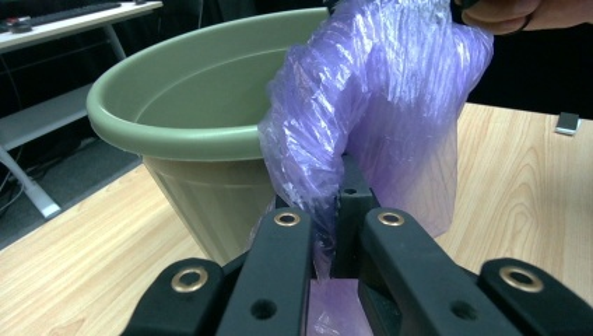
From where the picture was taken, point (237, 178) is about 12.3 cm away.
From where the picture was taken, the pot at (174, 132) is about 11.1 cm away.
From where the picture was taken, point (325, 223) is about 8.9 cm away.
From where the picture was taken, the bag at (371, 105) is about 11.0 cm away.
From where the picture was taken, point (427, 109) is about 12.0 cm away.
